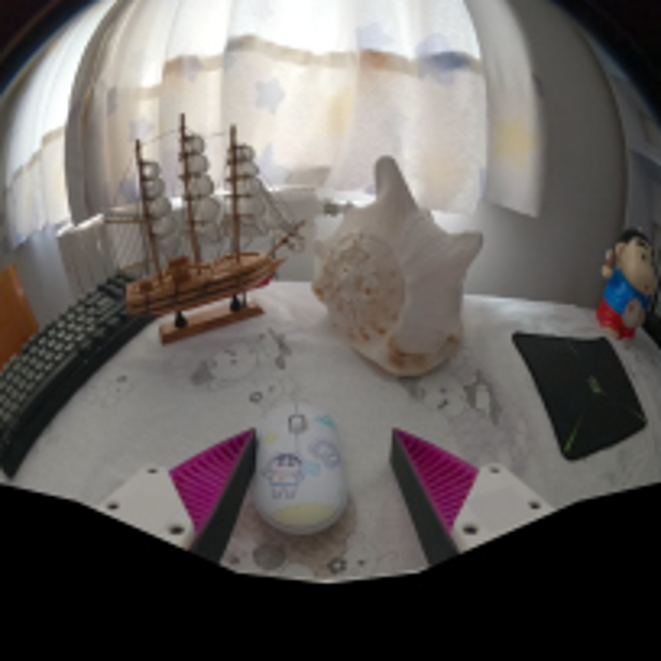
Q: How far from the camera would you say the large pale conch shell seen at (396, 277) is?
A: About 248 millimetres
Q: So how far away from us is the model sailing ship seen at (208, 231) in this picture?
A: About 257 millimetres
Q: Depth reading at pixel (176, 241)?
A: About 241 millimetres
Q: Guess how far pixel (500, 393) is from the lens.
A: About 244 millimetres
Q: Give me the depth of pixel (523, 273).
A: About 612 millimetres
